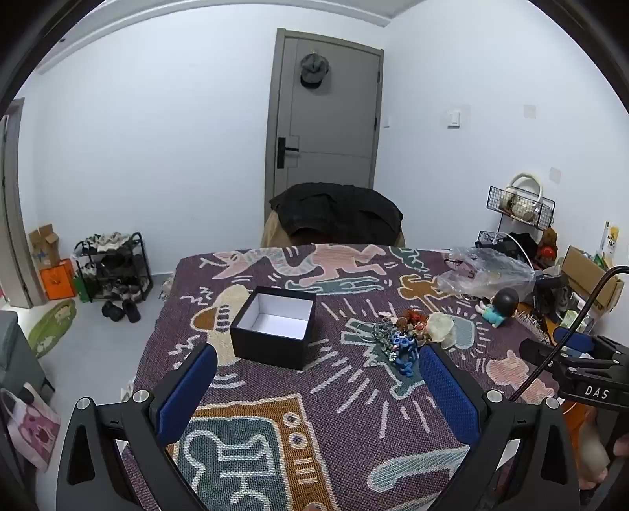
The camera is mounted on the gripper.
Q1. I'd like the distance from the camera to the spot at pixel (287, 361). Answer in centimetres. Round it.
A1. Maybe 31 cm.

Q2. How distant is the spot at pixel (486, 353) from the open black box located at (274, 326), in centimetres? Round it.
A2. About 38 cm apart.

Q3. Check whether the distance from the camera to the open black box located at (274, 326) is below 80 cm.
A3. Yes.

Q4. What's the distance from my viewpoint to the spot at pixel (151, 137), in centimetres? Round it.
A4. It's about 122 cm away.

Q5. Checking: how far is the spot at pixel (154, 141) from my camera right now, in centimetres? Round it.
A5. Around 124 cm.

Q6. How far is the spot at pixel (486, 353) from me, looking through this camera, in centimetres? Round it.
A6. Close to 34 cm.

